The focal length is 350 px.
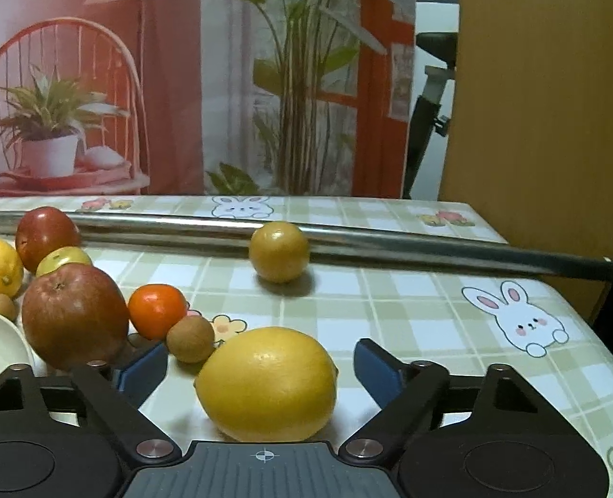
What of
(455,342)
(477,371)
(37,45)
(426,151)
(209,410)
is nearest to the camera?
(209,410)

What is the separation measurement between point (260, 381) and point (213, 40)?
593mm

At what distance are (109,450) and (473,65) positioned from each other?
0.549m

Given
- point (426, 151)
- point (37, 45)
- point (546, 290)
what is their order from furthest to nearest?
point (426, 151), point (37, 45), point (546, 290)

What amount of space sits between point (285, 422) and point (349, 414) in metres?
0.056

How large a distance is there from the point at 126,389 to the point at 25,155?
747 mm

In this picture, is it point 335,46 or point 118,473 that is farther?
point 335,46

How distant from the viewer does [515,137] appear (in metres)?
0.388

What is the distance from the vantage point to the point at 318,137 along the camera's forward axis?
24.82 inches

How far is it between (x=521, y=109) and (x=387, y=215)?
9.15 inches

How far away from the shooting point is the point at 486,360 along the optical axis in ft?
0.683

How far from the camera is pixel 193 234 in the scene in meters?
0.304

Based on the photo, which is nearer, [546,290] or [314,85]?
[546,290]

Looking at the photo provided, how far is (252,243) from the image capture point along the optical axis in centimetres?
26.7

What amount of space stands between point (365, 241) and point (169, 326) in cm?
17.6

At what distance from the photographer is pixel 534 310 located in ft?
0.852

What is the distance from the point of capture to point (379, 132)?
2.086 ft

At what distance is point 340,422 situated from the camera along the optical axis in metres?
0.166

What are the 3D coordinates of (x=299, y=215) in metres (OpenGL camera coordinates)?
(-0.008, 0.038, -0.405)

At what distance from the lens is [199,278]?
0.275 m

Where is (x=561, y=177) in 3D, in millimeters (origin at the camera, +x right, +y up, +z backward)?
(312, 88, -344)

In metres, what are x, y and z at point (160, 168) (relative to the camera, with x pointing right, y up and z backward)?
(-0.276, 0.157, -0.632)

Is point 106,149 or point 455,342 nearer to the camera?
point 455,342
